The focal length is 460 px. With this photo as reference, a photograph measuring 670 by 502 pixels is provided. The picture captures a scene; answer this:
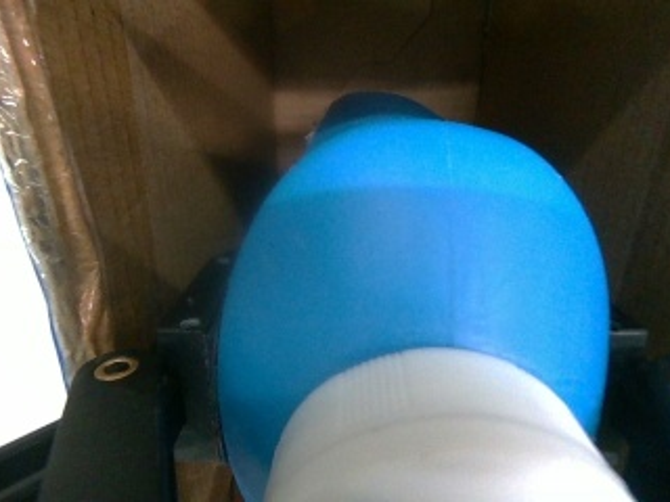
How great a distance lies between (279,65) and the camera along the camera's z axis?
210 millimetres

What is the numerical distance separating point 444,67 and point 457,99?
0.050 ft

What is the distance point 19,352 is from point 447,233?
0.308 metres

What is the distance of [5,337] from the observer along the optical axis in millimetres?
274

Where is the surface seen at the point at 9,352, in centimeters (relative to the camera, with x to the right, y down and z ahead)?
(-20.1, 6.3, 27.8)

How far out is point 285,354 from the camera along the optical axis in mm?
64

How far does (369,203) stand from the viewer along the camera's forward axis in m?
0.062

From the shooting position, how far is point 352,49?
0.676 feet

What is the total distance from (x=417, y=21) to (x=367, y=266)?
0.176m

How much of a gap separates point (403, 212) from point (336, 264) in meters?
0.012

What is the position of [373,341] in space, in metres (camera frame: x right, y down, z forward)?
(0.005, 0.012, 0.061)

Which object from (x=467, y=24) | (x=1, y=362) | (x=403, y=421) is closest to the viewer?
(x=403, y=421)

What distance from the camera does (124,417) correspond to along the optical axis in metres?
0.060

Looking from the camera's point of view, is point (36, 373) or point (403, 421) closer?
point (403, 421)

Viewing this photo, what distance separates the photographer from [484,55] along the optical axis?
20.2cm

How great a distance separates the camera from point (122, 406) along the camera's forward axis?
62 millimetres

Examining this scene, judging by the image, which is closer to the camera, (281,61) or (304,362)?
(304,362)

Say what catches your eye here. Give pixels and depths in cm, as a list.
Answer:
- white cap (438,429): 4.8 cm
